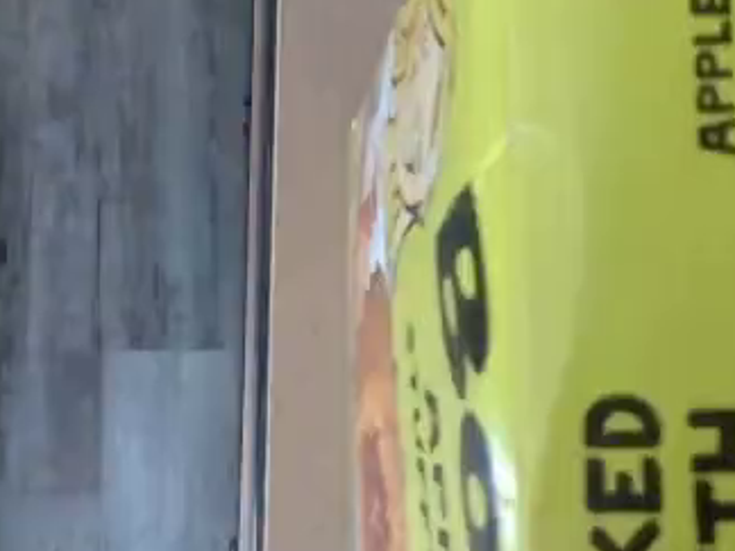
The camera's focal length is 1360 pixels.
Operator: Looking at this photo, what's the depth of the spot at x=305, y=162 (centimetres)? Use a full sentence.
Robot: The camera is separated from the spot at x=305, y=162 by 27.7 centimetres.
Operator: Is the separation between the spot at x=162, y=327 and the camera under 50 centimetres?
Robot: No.
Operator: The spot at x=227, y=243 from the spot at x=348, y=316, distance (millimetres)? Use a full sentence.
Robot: The distance of the spot at x=227, y=243 from the spot at x=348, y=316 is about 745 millimetres.
